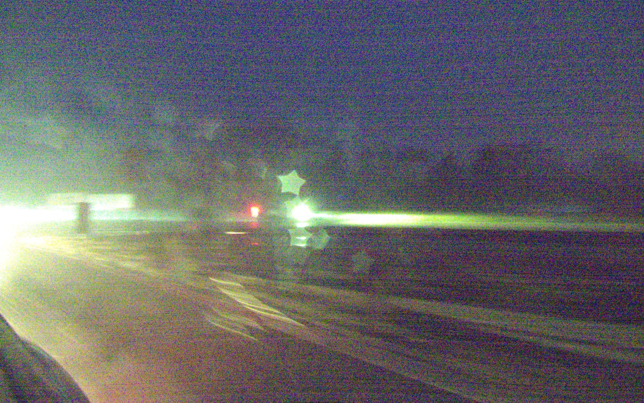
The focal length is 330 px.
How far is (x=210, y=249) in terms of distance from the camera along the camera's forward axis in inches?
423

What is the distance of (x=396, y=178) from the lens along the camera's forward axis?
7665 centimetres

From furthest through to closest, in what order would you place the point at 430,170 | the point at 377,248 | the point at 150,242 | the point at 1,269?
1. the point at 430,170
2. the point at 150,242
3. the point at 377,248
4. the point at 1,269

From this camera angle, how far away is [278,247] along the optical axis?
11372mm

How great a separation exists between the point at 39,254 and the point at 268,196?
65118 mm

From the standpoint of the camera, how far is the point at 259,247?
11574mm

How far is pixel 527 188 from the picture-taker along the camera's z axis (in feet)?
164

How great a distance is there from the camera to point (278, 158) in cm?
6994

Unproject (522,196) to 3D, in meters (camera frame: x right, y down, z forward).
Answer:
(31.02, -0.61, 50.57)

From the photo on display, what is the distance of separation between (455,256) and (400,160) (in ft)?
235

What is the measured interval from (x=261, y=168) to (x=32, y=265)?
59774mm

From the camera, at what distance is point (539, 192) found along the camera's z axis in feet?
160

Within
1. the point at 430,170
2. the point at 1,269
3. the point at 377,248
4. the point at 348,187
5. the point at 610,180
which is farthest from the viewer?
the point at 430,170

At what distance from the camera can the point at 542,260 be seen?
832 cm

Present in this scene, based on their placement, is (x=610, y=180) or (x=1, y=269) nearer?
(x=1, y=269)

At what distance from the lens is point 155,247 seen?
11.7 metres

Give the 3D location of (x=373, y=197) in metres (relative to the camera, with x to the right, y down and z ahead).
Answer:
(10.31, -0.43, 61.30)

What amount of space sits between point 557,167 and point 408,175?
105ft

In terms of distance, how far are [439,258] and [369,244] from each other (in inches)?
141

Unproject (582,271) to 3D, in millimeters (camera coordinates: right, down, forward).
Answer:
(5790, 1502, 7298)

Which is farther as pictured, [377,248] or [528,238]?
[377,248]

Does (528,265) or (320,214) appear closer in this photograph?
(528,265)

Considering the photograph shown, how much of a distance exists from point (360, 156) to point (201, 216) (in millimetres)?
48064
